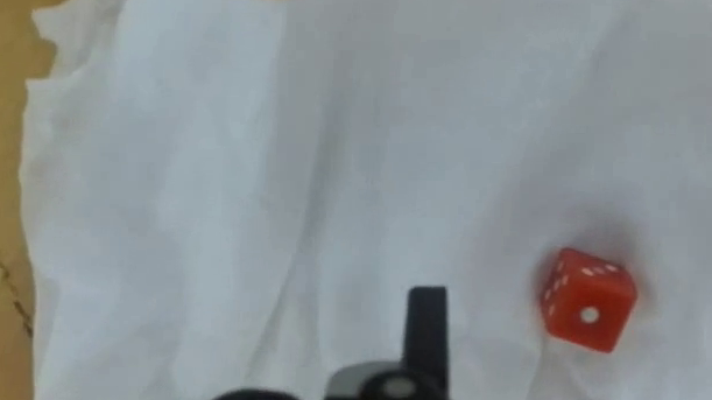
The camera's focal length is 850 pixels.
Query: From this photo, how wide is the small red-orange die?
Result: About 1.9 cm, judging by the image.
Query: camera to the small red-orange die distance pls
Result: Maybe 17.5 cm.
